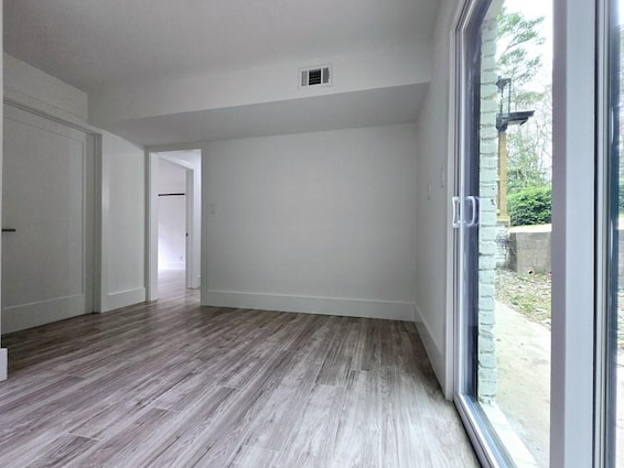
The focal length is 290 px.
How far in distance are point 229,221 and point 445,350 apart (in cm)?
286

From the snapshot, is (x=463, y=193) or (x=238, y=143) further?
(x=238, y=143)

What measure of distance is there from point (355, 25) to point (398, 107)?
81 cm

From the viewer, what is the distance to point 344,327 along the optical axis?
275 centimetres

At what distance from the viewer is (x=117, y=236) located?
356 cm

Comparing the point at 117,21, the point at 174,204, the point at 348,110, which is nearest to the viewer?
the point at 117,21

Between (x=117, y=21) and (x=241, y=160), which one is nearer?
(x=117, y=21)

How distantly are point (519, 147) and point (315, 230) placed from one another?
2.44 metres

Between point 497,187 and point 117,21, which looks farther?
point 117,21

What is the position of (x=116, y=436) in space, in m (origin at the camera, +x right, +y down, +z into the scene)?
(-0.81, 0.84, 1.17)

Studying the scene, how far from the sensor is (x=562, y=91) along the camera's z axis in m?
0.65

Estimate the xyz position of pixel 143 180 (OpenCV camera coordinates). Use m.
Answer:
(-2.29, -0.73, 3.96)

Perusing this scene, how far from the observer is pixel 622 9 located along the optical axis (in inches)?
23.3

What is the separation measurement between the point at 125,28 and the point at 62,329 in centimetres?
264

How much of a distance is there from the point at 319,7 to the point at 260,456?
2.51 meters

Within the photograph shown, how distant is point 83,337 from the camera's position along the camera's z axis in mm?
2436

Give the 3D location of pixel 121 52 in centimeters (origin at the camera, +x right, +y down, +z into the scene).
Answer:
(-160, -152, 248)

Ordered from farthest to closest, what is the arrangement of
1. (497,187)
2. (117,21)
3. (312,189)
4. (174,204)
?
(174,204)
(312,189)
(117,21)
(497,187)

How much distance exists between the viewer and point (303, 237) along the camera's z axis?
3.36 m

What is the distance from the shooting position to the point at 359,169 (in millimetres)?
3190

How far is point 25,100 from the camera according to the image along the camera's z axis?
8.71ft

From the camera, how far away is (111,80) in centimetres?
296

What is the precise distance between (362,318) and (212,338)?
1527 millimetres
